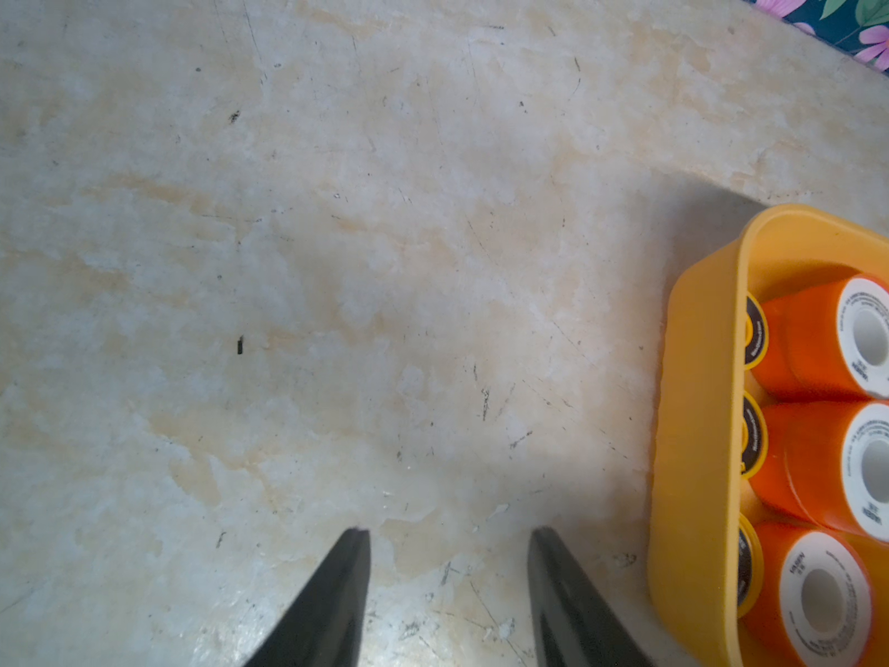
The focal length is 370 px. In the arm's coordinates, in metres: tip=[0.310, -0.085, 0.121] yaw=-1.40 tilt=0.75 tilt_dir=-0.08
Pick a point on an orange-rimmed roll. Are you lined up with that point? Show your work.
Orange-rimmed roll: at (840, 353)
Where the gripper would land, going straight down: (410, 489)
Error right in the picture ≈ 0.231 m
Error up in the picture ≈ 0.068 m
Picture right, in the arm's axes = (cos(yaw), sin(yaw)) = (cos(-1.40), sin(-1.40)) = (0.170, -0.985)
Picture up, in the arm's axes = (-sin(yaw), cos(yaw)) = (0.985, 0.170)
Move = error right × picture right + error up × picture up = 0.231 × (0.170, -0.985) + 0.068 × (0.985, 0.170) = (0.106, -0.216) m
New position = tip + move = (0.310, -0.085) + (0.106, -0.216) = (0.416, -0.301) m
Distance to move = √(0.106² + (-0.216)²) = 0.241 m
Lined up (within 0.02 m)? 0.241 ≥ 0.02, so no
